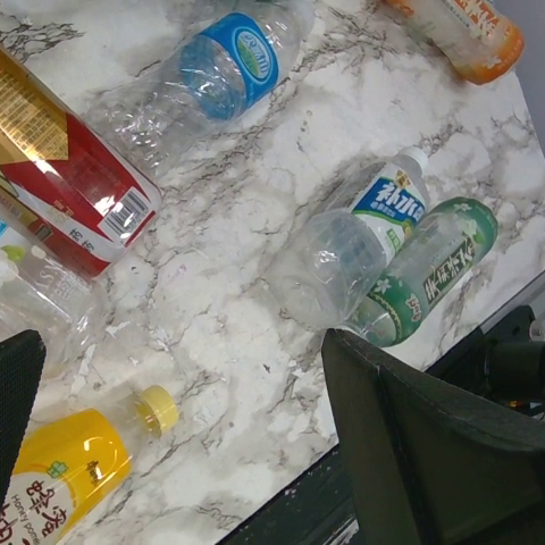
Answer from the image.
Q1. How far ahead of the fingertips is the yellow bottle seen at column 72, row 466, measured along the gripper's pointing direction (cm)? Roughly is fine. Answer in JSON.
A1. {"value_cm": 1}

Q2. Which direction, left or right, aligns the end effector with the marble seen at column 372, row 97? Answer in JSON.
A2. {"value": "right"}

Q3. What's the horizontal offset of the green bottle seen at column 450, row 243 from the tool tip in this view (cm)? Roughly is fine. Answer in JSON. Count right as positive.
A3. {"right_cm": 22}

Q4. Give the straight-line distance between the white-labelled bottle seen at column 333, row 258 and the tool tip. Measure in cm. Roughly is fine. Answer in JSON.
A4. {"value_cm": 23}

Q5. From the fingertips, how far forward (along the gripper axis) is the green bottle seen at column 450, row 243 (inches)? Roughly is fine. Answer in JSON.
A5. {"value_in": 8}

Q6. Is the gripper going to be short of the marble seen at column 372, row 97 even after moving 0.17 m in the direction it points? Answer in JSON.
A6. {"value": true}

